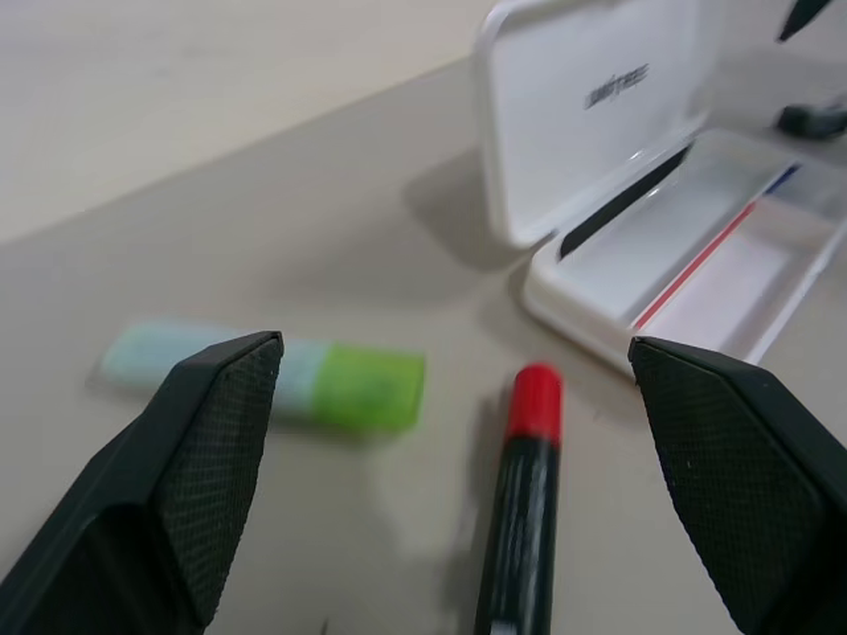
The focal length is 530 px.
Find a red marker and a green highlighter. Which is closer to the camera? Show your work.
Red marker: at (516, 589), depth ≈ 13.0 cm
Green highlighter: at (342, 386), depth ≈ 16.8 cm
Depths: 13.0 < 16.8
Closer: red marker
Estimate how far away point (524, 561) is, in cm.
13.4
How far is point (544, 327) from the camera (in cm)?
20.7
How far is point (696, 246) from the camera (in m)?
0.239
